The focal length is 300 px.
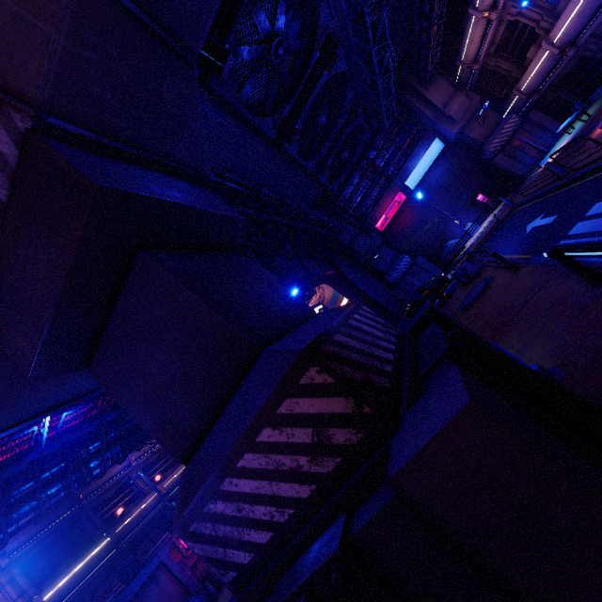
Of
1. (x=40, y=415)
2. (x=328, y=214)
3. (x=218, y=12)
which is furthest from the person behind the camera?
(x=328, y=214)

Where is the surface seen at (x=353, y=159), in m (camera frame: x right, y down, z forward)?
(4.23, -11.46, 24.38)

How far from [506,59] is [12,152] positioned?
2910cm

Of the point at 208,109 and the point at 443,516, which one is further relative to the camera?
the point at 208,109

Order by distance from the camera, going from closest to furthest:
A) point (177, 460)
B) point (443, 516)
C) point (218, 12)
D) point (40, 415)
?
point (443, 516) < point (177, 460) < point (40, 415) < point (218, 12)

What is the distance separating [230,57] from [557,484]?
39.7ft

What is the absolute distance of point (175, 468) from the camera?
3200 cm

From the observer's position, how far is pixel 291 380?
2.58 meters

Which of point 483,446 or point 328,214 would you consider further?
point 328,214

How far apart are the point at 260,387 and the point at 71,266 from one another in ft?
8.23

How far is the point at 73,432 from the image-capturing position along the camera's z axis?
1720 cm

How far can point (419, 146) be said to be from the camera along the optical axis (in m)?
27.2

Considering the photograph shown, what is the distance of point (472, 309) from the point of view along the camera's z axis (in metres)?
12.6

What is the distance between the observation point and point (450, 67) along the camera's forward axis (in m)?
25.7

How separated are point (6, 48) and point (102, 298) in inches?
100

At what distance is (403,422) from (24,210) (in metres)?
4.52

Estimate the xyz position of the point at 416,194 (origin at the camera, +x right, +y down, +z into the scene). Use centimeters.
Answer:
(1106, -1025, 2889)

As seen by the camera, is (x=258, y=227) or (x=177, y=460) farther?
(x=258, y=227)

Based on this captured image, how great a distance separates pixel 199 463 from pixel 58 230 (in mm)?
2982

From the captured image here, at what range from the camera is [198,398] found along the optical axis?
11.4 ft

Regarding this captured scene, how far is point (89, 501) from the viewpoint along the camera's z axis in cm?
2539

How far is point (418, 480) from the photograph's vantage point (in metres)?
1.79

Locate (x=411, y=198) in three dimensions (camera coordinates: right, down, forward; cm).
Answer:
(1068, -986, 2908)
